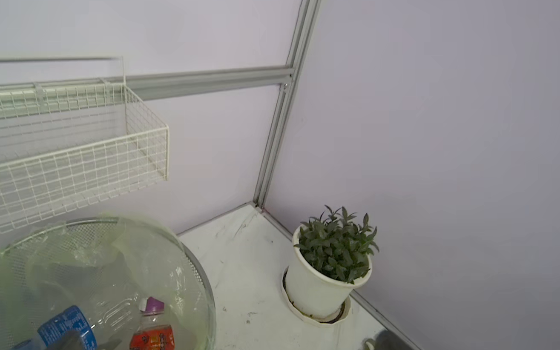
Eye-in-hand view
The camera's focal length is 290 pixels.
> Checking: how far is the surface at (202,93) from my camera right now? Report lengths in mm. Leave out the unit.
587
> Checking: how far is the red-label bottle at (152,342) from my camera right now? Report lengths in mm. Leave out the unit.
336
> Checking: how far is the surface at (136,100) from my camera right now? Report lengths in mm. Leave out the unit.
469
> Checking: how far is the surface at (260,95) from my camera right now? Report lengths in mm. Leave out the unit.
730
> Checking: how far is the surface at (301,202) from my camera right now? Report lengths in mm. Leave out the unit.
866
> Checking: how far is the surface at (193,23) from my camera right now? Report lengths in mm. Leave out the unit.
493
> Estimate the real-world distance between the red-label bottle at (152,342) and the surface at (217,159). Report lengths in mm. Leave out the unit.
454
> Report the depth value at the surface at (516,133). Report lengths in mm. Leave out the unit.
541
